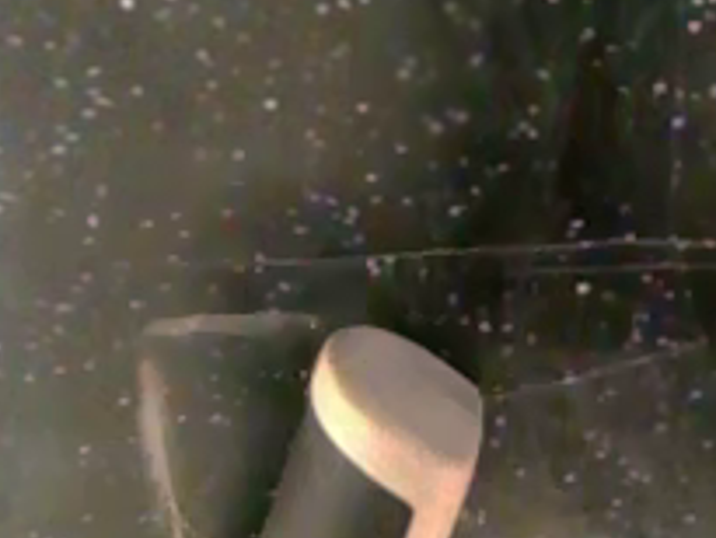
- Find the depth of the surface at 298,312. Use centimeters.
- Approximately 8.6 cm
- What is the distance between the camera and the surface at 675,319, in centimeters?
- Approximately 8.2 cm
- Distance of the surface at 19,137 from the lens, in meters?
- Approximately 0.086 m
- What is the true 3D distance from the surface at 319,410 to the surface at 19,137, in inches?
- Approximately 1.1 in
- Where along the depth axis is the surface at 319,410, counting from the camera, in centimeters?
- Approximately 8.3 cm
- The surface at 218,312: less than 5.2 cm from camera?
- No
